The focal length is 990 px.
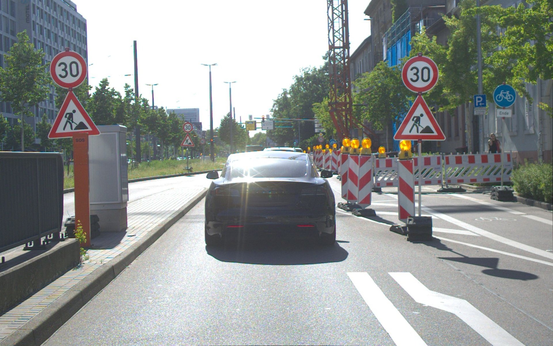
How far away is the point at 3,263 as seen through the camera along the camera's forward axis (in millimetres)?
9086

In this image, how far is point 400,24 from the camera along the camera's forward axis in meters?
76.6

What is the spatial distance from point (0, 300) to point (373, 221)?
41.7 ft

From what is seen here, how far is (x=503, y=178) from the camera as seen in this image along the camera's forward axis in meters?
30.2

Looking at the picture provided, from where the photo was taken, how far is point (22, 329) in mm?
7522

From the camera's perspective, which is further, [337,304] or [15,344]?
[337,304]

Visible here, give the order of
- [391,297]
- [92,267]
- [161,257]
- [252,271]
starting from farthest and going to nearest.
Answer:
1. [161,257]
2. [252,271]
3. [92,267]
4. [391,297]

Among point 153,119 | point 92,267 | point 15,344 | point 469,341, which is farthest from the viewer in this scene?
point 153,119

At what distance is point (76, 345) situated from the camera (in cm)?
772

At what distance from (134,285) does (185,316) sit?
2.14m

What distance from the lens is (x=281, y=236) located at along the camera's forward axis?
1372 cm

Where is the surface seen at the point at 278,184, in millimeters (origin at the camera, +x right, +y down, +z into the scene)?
(55, 214, 13786)

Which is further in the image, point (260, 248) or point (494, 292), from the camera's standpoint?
point (260, 248)

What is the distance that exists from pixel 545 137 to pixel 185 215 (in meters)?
24.1

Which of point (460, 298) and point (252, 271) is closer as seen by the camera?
point (460, 298)

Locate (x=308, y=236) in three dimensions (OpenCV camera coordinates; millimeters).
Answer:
(473, 927, 13813)

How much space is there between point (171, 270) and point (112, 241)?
3.05 metres

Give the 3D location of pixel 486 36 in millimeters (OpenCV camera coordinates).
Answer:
(7055, -4380, 32839)

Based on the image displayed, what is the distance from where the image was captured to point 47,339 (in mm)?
7633

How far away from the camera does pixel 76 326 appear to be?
8552 millimetres

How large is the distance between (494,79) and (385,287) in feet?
85.9

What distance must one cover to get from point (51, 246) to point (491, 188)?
2138cm

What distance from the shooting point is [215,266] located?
41.4ft
